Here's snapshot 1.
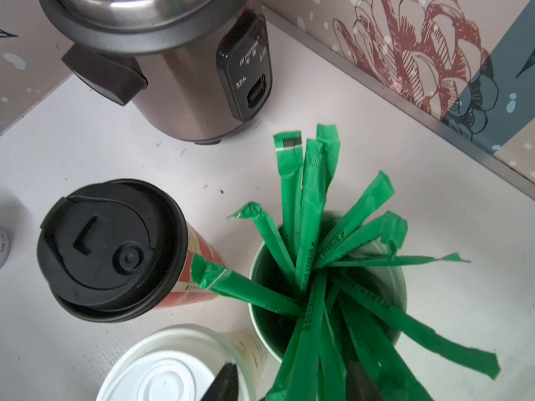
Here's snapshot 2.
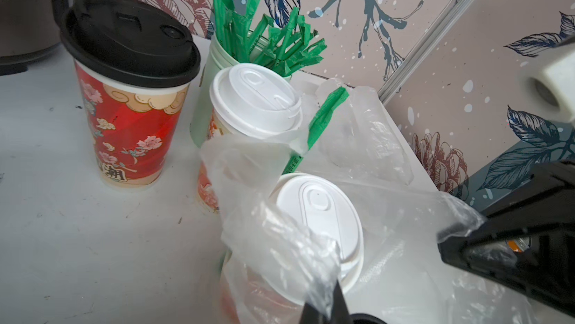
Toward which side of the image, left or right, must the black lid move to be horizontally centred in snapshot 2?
Right
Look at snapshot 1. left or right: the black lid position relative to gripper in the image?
Left
